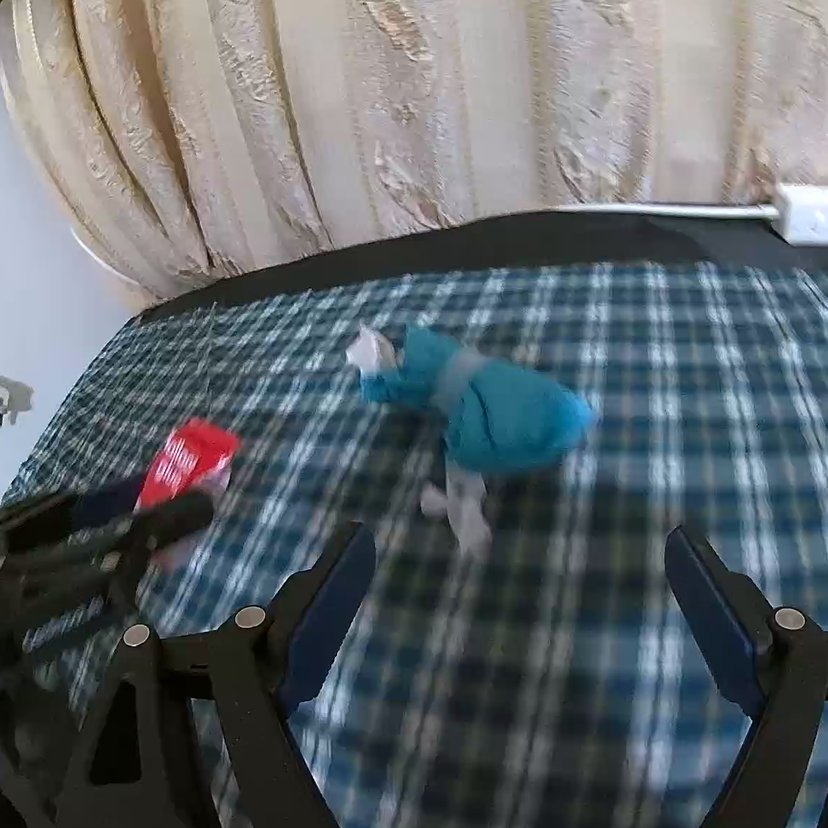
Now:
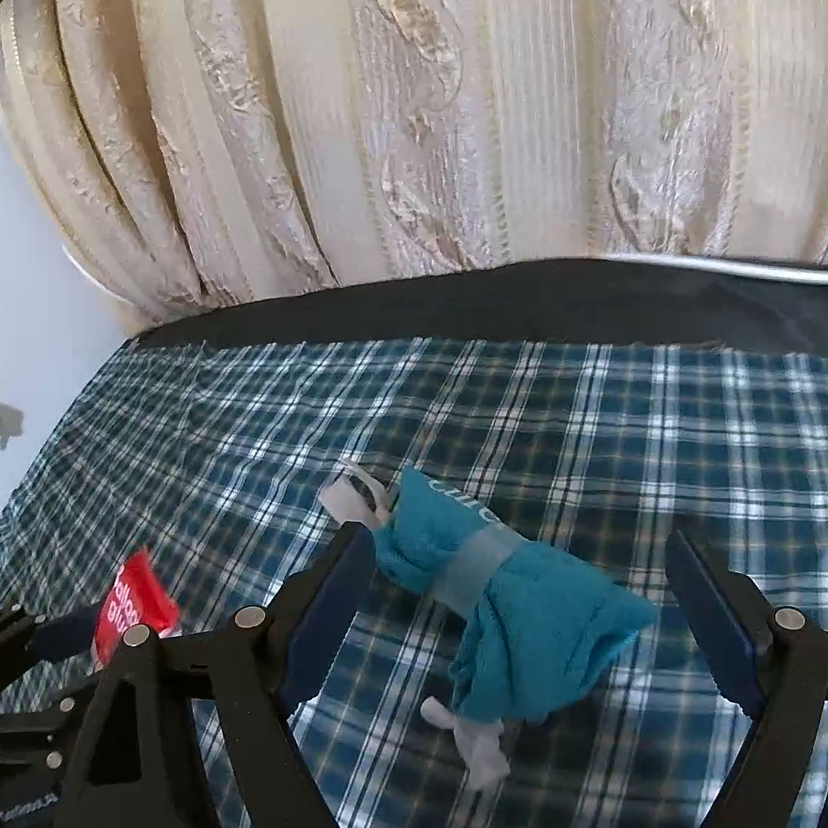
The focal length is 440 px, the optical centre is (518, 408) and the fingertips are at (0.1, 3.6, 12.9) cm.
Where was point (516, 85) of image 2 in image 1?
[480, 77]
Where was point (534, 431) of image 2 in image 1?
[500, 323]
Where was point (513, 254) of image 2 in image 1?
[482, 212]
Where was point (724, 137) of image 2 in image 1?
[644, 109]
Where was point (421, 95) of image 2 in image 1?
[407, 88]
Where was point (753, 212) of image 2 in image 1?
[673, 166]
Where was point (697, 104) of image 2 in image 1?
[621, 85]
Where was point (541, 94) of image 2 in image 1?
[500, 83]
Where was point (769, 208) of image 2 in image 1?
[687, 161]
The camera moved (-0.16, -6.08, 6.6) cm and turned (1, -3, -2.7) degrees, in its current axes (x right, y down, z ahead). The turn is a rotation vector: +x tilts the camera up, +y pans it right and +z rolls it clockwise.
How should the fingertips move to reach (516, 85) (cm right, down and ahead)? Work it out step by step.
Match in image 1: (480, 77)
Lens distortion: too large to triangulate
Depth by eye ~ 21.4 cm
Right of the camera ~ -0.1 cm
Down from the camera ~ -19.6 cm
Offset = (right, down, depth) - fingertips = (-0.1, -19.6, 21.4) - (0.1, 3.6, 12.9) = (-0.2, -23.2, 8.5) cm
Between the fingers? no
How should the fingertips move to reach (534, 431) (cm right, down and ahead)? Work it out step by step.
Match in image 1: (500, 323)
Lens distortion: small
Without the rotation = (500, 323) rotated by (-1, 3, 2.7) degrees = (527, 331)
Parallax in y = 331 - 431 = -100 px
Pixels from centre = 331 - 408 = -77 px
Depth = (focal length * move down - pixels from centre * move ahead) / parallax = (440 * (-6.08) - (-77) * 6.6) / (-100) = (-2675.2 - (-508.2)) / (-100) = -2167 / (-100) = 21.7 cm
Right of the camera = (x - centre x) * depth / focal length = (534 - 518) * 21.7 / 440 = 0.8 cm
Down from the camera = (y - centre y) * depth / focal length = (431 - 408) * 21.7 / 440 = 1.1 cm
Offset = (right, down, depth) - fingertips = (0.8, 1.1, 21.7) - (0.1, 3.6, 12.9) = (0.7, -2.5, 8.8) cm
Between the fingers? no
